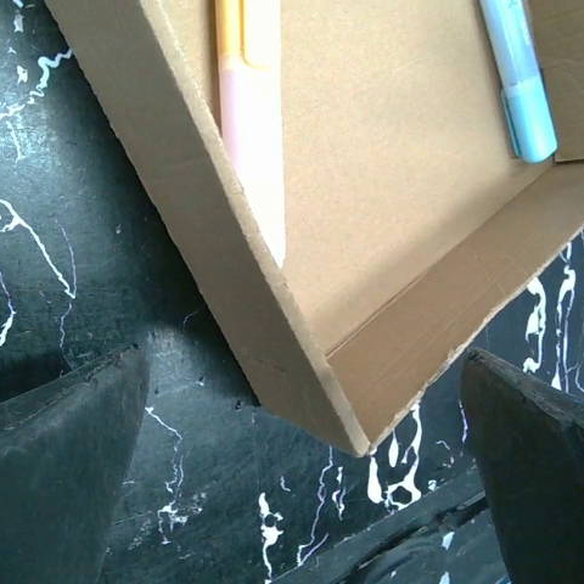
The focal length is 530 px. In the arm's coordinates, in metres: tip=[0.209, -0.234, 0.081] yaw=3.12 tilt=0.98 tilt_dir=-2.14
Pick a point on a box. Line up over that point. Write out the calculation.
Box: at (388, 268)
Where the gripper would land: (276, 352)
Gap right in the image: about 0.100 m
Gap up in the image: about 0.022 m
Image right, in the arm's axes = (cos(yaw), sin(yaw)) = (cos(3.12), sin(3.12)) = (-1.000, 0.022)
Image up, in the arm's axes = (-sin(yaw), cos(yaw)) = (-0.022, -1.000)
Move = gap right * image right + gap up * image up = 0.100 * (-1.000, 0.022) + 0.022 * (-0.022, -1.000) = (-0.100, -0.020) m
Target = tip + move = (0.209, -0.234) + (-0.100, -0.020) = (0.109, -0.254) m
Length of the move = sqrt((-0.100)^2 + (-0.020)^2) = 0.102 m
Lined up already (within 0.02 m)? 0.102 >= 0.02, so no
